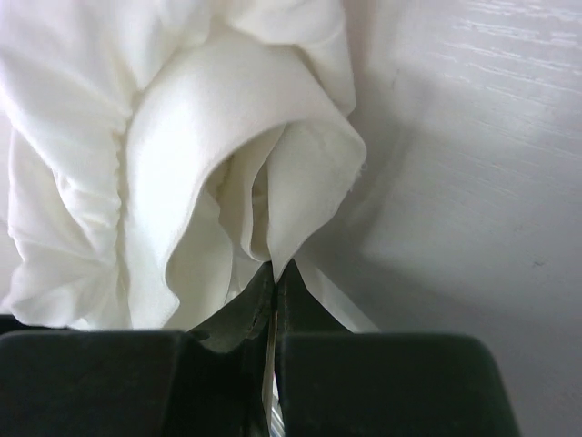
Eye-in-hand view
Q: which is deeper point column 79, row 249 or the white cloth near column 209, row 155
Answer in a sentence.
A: Between point column 79, row 249 and the white cloth near column 209, row 155, the more distant from the lens is point column 79, row 249.
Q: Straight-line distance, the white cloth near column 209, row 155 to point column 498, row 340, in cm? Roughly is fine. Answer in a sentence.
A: The white cloth near column 209, row 155 and point column 498, row 340 sit about 9 cm from each other.
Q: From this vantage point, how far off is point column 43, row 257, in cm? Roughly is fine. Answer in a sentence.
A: Point column 43, row 257 appears at a camera distance of 15 cm.
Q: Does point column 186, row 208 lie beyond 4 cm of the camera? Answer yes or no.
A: yes
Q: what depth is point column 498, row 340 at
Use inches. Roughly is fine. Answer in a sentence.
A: Measured from the camera, point column 498, row 340 is 3 in away.
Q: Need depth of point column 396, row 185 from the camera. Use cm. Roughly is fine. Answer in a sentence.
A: Along the camera's viewing axis, point column 396, row 185 is 10 cm out.
